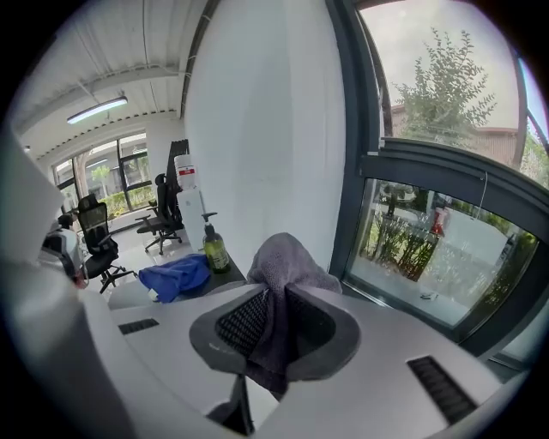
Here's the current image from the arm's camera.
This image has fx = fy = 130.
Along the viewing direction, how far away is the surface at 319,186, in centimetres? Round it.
Its depth is about 30 centimetres.
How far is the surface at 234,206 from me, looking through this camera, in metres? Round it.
The surface at 234,206 sits about 0.56 metres away.
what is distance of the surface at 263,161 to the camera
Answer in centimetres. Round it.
Approximately 30 centimetres.
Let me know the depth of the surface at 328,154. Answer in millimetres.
Close to 283 millimetres.
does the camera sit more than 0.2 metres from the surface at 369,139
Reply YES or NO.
YES
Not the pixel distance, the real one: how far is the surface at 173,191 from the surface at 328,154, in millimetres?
It's about 2340 millimetres.
